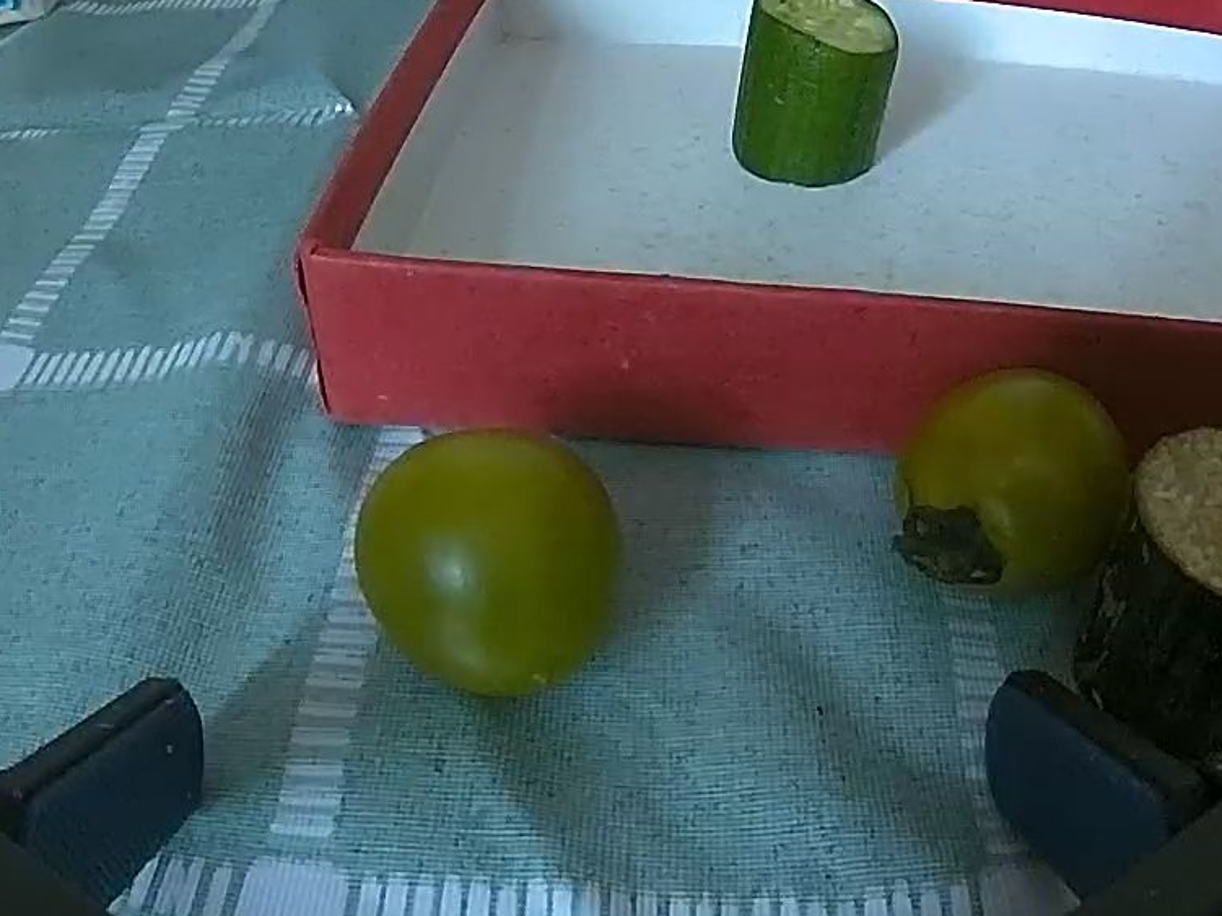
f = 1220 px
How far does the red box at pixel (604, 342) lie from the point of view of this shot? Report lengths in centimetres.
About 18.8 cm.
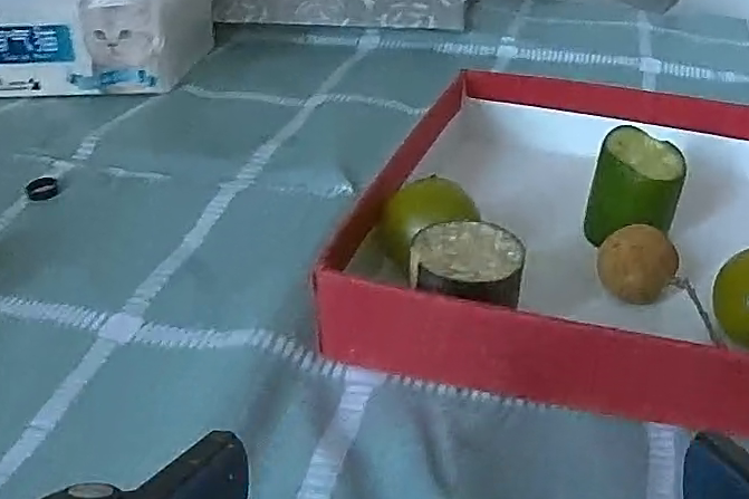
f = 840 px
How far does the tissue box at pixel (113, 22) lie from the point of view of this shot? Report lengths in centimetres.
About 41.8 cm.
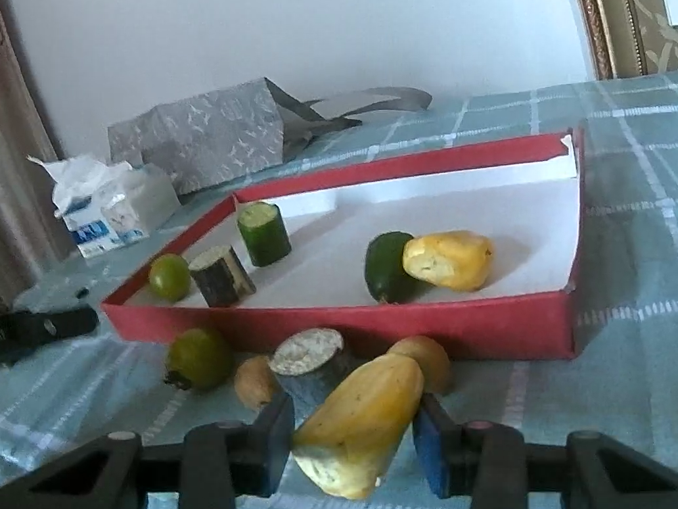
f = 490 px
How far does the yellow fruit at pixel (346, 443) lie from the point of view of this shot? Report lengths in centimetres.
About 12.1 cm.
